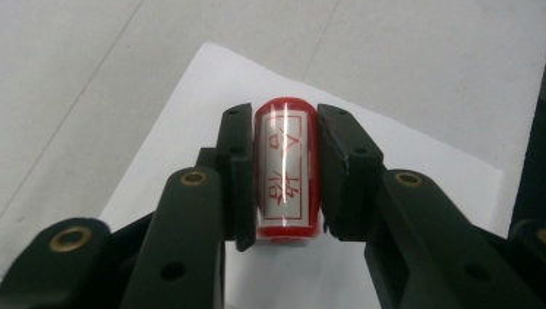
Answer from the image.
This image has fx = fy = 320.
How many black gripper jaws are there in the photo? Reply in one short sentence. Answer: There are two black gripper jaws.
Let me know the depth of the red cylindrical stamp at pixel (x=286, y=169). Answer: around 103 mm
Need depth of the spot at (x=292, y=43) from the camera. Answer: around 160 mm
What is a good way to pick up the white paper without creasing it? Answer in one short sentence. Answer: Slide it to the edge of the surface and lift it gently by its overhanging edge.
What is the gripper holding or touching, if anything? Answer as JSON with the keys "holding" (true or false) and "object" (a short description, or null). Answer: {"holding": true, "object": "red cylindrical object with a white label and red characters"}
